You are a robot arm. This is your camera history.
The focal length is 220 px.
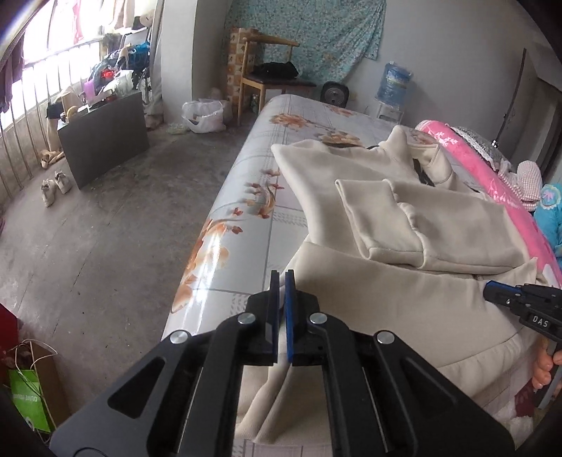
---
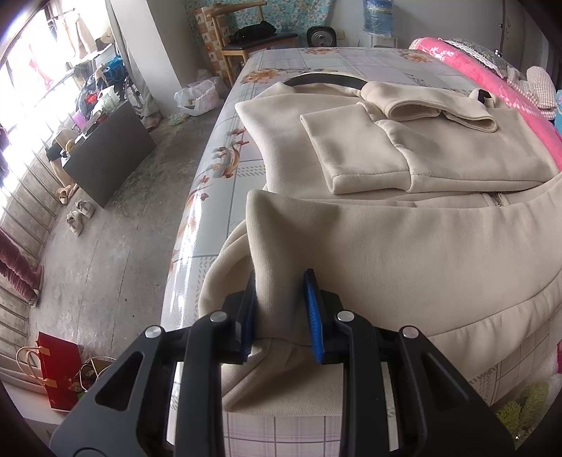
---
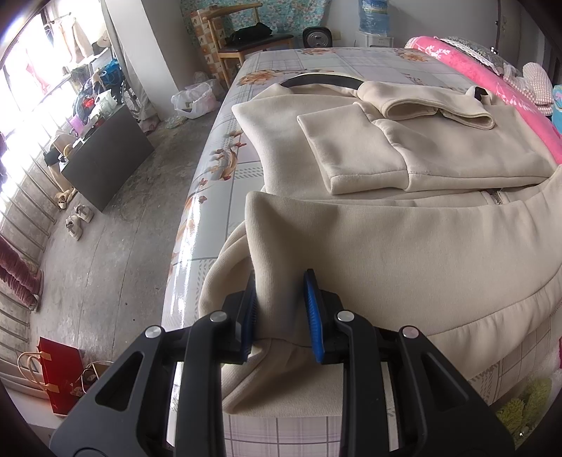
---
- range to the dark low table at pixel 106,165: 35.5 in
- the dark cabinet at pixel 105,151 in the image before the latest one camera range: 34.0 in
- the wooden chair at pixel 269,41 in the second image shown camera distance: 36.1 in
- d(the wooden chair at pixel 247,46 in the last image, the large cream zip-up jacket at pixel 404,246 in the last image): 51.5 in
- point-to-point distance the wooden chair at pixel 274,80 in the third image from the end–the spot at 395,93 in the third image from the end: 42.8 in
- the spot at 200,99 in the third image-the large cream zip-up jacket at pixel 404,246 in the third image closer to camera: The large cream zip-up jacket at pixel 404,246 in the third image
